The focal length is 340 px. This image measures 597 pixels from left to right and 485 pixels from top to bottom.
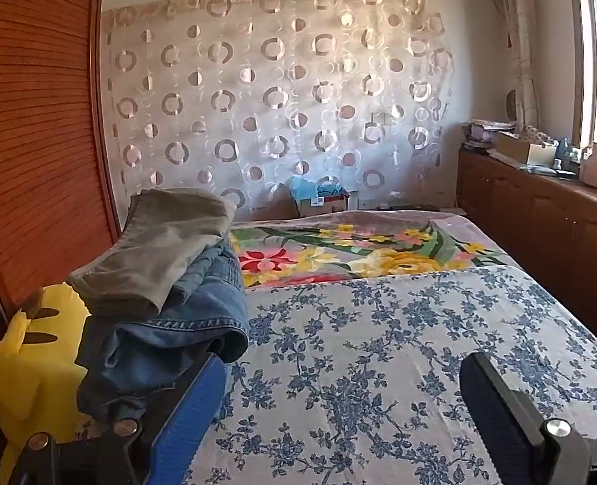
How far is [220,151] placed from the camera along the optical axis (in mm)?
2067

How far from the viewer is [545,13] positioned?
139.6cm

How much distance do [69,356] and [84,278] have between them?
372 mm

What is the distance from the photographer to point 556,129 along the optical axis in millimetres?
1588

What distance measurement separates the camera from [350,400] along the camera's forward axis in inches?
12.33

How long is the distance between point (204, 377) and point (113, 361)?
0.211 meters

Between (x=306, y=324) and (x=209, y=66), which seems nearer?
(x=306, y=324)

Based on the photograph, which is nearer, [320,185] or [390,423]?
[390,423]

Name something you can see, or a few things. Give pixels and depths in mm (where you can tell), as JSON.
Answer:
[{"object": "blue-flowered sheet", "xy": [378, 424], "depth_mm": 280}, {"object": "wooden cabinet", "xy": [572, 219], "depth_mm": 1208}, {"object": "yellow plush toy", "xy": [34, 358]}, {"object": "wooden wardrobe", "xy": [17, 119]}, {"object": "flowered blanket", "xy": [367, 246], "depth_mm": 1287}]

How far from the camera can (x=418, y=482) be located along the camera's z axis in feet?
0.715

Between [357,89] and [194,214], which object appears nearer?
[194,214]

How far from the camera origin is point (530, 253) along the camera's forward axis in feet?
5.007

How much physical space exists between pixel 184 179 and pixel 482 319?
2039 mm

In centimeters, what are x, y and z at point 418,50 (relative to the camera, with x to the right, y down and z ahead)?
(72.8, -126.1, 187.5)

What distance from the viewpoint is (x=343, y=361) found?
1.213 feet

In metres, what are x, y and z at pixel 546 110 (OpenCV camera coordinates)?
(1.529, -0.888, 1.639)

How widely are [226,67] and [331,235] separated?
128.7 centimetres

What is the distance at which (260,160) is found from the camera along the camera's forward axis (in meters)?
2.111
